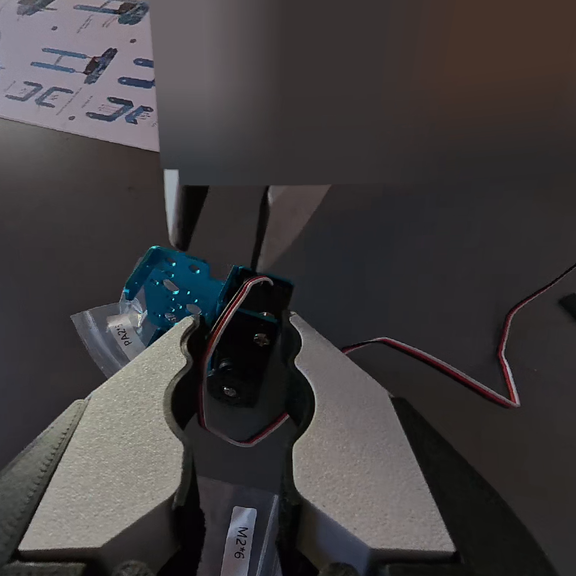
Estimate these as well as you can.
Prompt: From this vantage point, how far off is the spot at [416, 292]? Give it in cm. Number only.
Response: 22.0

Prompt: How far off is the blue bracket at [190, 289] from whoever took this picture? Give it in cm. Number only.
Response: 16.6

Prompt: Give me the depth of the printed parts sheet at [36, 72]. Give it in cm. Number only.
Response: 36.0

Prompt: Depth reading at the spot at [35, 92]? Give it in cm. Number only.
Response: 34.6

Prompt: is the spot at [140, 349] closer than 40 cm to the camera
(yes/no)
Response: Yes.

Prompt: Which one is closer up, the spot at [252, 460] or the spot at [386, 370]?
Response: spot at [252, 460]

Prompt: Does the gap between the lens and the spot at [327, 510] exceed 4 cm? (yes/no)
Response: Yes.

